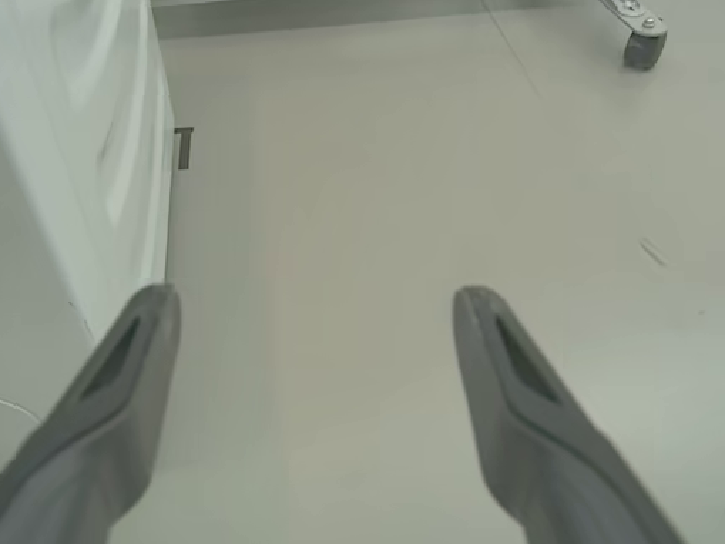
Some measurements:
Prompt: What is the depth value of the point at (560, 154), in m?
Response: 0.781

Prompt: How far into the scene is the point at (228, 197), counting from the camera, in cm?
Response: 71.0

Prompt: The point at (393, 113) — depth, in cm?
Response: 82.4

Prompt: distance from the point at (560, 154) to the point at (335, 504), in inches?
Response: 18.6

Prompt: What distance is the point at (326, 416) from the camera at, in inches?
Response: 21.2

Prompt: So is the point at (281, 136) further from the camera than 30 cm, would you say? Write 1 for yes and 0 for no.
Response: 1

